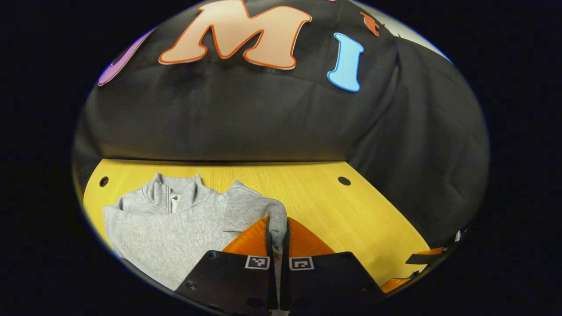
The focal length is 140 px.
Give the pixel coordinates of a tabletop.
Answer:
[103, 181]

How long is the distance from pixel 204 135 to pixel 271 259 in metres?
0.34

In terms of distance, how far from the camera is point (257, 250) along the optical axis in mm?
76

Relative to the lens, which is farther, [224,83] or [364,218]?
[364,218]

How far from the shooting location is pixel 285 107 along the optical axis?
0.34 metres

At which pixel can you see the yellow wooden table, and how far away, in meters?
[342,210], 0.326 meters

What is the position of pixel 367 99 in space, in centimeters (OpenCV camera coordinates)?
(31.6, -25.2, 39.4)

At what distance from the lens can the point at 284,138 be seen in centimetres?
39.6

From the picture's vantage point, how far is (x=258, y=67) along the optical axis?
0.853 ft

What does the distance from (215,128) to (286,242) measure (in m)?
0.32

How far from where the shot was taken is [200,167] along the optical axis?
34.9 centimetres

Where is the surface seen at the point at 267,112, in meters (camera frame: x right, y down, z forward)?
(-0.034, -0.141, 0.338)

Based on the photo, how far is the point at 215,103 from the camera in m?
0.28

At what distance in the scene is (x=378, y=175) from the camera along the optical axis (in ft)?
1.87

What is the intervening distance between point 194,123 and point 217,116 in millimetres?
62

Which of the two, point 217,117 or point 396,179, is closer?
point 217,117

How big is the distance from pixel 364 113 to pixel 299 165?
328 mm

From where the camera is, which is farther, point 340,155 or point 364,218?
point 340,155

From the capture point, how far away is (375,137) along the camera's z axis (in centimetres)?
52.5

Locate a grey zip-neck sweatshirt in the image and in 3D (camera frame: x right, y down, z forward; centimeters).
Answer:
[175, 219], at (-19.7, 12.5, 18.6)
